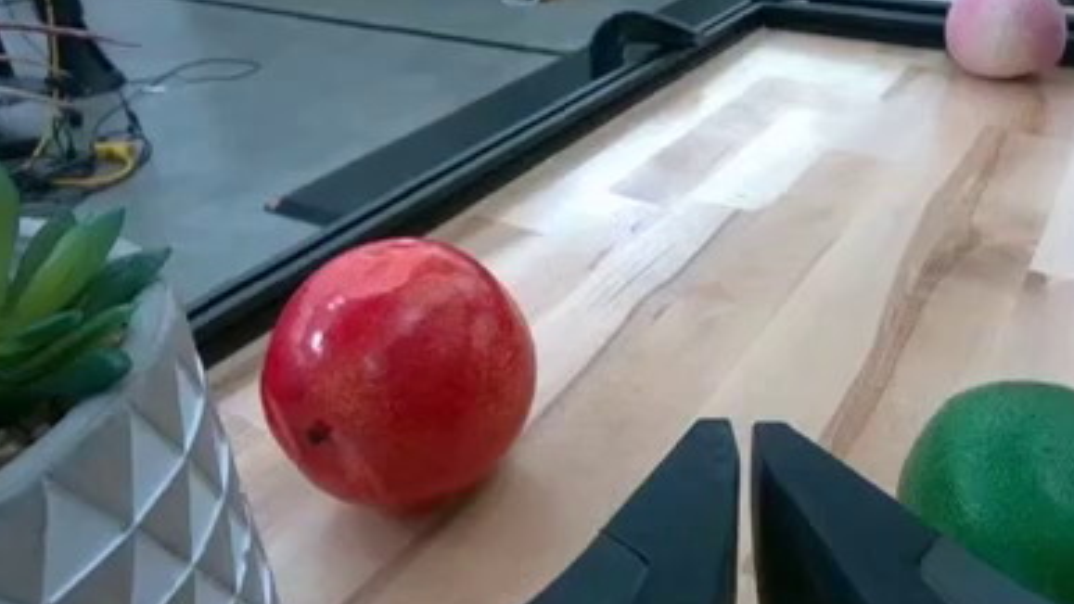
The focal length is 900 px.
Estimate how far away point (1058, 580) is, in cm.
20.0
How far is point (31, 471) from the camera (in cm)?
14.2
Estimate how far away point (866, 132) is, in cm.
56.5
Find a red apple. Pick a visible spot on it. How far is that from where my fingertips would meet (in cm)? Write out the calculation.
Where the fingertips would meet: pixel (745, 462), depth ≈ 11.0 cm
Red apple: pixel (396, 388), depth ≈ 25.0 cm
Forward = object depth - fingertip depth = 25.0 - 11.0 = 14.0 cm
Right of the fingertips ≈ -8.4 cm
Down from the fingertips ≈ 0.4 cm
Straight-line distance = √(forward² + right² + down²) = √(14.0² + (-8.4)² + 0.4²) = 16.3 cm
